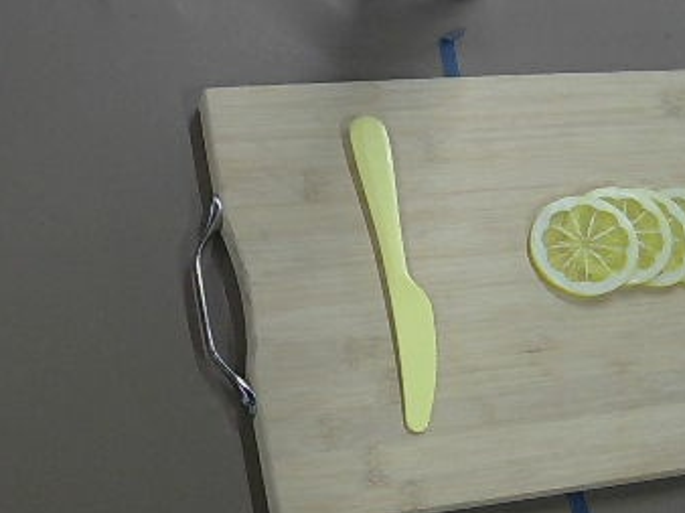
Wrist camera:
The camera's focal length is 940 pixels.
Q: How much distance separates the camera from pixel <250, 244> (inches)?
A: It's about 19.2 inches away.
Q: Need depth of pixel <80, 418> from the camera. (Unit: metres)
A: Close to 0.438 metres.
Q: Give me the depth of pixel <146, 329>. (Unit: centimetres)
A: About 46.6 centimetres from the camera.
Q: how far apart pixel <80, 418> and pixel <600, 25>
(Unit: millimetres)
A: I get 416 millimetres.
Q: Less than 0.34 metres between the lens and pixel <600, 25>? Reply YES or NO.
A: NO
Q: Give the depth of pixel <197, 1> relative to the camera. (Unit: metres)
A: Depth: 0.554 metres.
